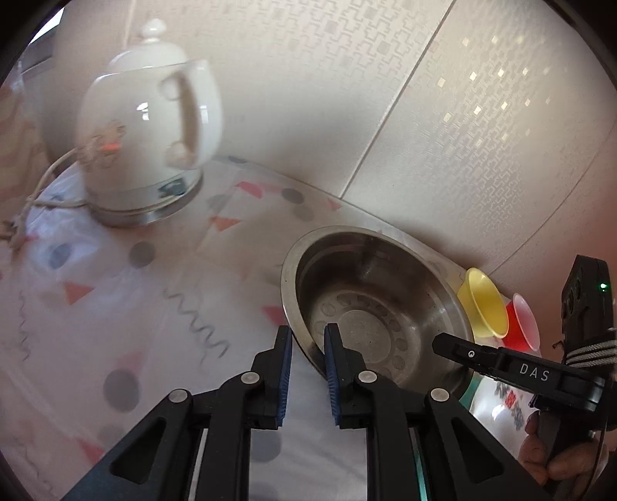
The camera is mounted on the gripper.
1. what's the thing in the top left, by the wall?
A white electric kettle.
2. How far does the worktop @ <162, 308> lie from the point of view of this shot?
Depth: 0.159 metres.
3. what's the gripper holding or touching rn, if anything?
The rim of the metal bowl, by the looks of it.
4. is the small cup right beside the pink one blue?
No, it's yellow.
